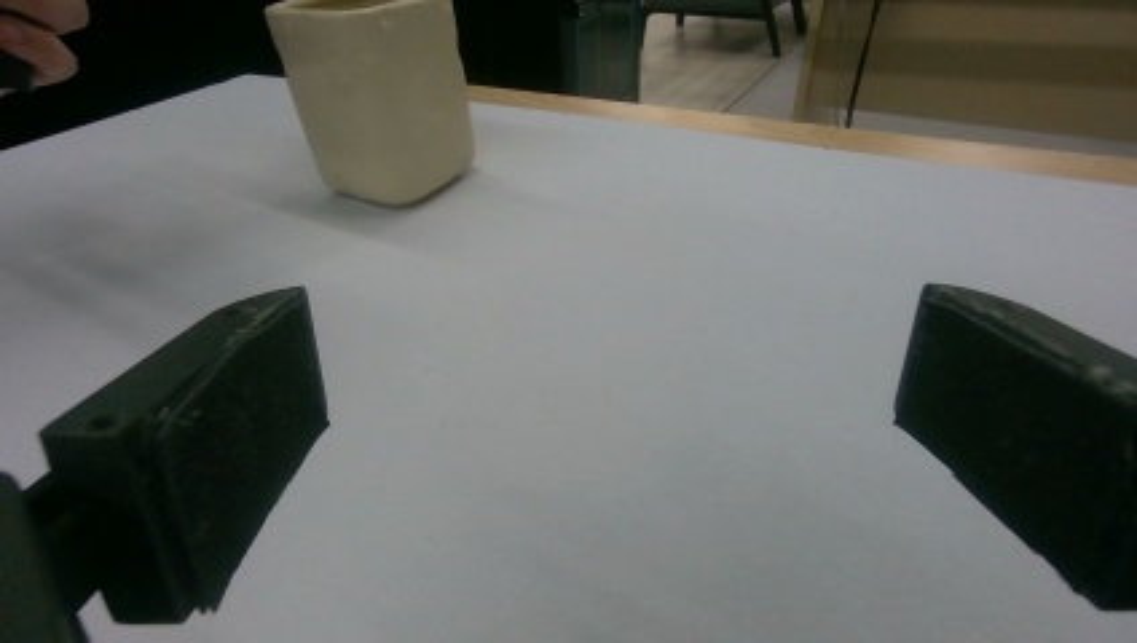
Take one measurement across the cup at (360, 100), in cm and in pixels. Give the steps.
Real size ≈ 9.6 cm
Endpoints: (298, 111), (465, 82)
Size in pixels = √((465 − 298)² + (111 − 82)²) = 169 px
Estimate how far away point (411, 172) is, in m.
0.34
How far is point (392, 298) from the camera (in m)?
0.28
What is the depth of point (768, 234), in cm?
30.1
